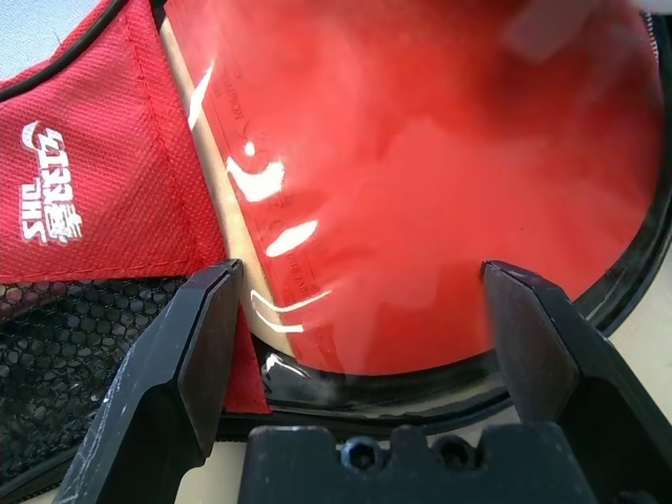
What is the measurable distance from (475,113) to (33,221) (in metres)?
0.144

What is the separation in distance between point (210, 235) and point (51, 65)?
2.97 inches

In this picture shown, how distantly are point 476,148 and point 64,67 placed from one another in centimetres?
13.8

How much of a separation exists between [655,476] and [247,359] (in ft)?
0.298

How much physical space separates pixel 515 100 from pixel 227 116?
102mm

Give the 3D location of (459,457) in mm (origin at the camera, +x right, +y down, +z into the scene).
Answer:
(19, 31, 61)

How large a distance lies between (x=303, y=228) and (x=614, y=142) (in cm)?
12.0

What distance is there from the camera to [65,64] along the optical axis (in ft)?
0.426

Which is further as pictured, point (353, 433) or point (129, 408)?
point (353, 433)

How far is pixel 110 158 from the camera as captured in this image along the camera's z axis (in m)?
0.122

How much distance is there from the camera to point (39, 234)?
114 millimetres

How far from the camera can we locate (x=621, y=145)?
0.150 m

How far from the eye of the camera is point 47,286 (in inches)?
4.46

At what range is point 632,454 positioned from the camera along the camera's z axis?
68 mm

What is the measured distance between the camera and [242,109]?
13.3 cm

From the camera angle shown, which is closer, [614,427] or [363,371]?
[614,427]

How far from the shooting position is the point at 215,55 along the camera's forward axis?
0.133 metres

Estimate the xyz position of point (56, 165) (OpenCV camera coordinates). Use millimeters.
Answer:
(-81, -25, 121)

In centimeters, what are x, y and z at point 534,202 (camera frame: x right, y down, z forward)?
(7.2, -1.7, 14.4)

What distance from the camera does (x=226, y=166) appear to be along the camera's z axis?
12.9cm
